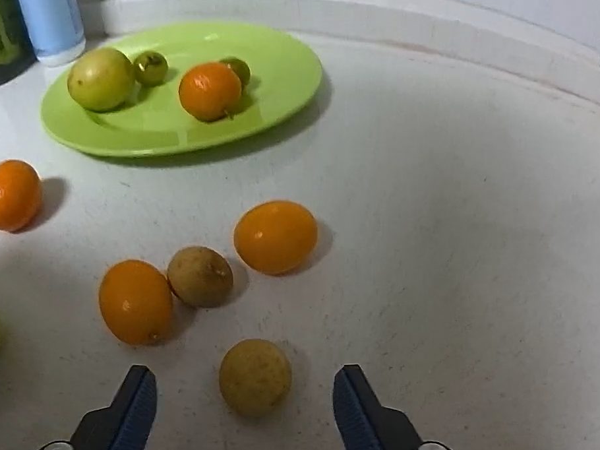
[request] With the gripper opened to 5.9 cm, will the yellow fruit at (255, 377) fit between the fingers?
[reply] Yes.
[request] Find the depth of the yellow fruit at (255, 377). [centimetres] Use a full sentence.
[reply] Looking through the camera, the yellow fruit at (255, 377) is about 13.7 cm away.
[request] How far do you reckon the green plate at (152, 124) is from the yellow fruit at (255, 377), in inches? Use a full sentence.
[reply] The distance separating the green plate at (152, 124) and the yellow fruit at (255, 377) is roughly 7.8 in.
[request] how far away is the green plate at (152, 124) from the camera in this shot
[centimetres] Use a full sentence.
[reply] The camera sees the green plate at (152, 124) at a depth of 26.6 cm.
